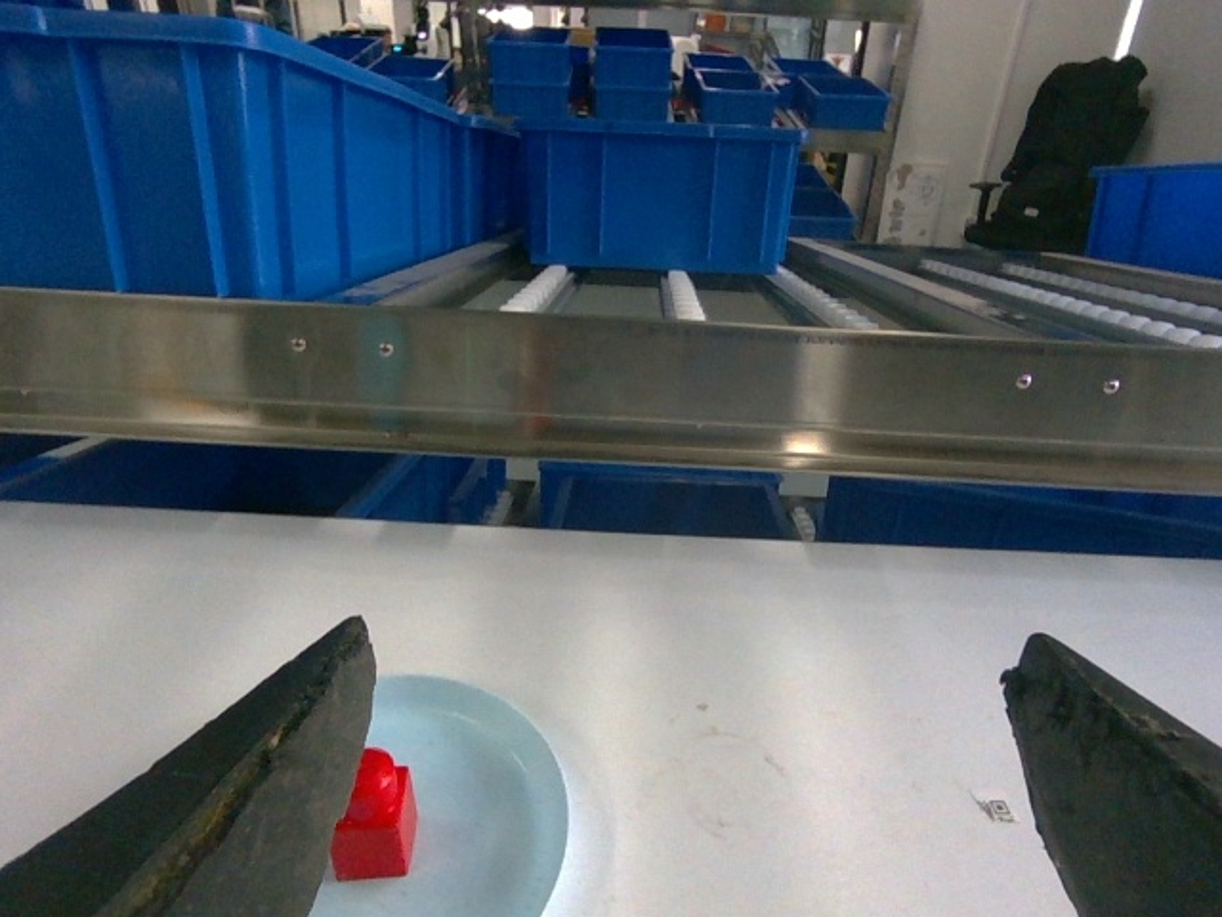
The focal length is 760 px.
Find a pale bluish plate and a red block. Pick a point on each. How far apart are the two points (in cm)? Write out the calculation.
Pale bluish plate: pixel (489, 793), depth ≈ 37.6 cm
Red block: pixel (375, 820), depth ≈ 31.6 cm
Difference in the image plane ≈ 4.0 cm
Depth difference = 37.6 - 31.6 = 6.0 cm
Total distance = √(difference in the image plane² + depth difference²) = √(4.0² + 6.0²) = 7.2 cm
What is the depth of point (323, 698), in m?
0.08
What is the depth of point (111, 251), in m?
0.47
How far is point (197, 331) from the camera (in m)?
0.48
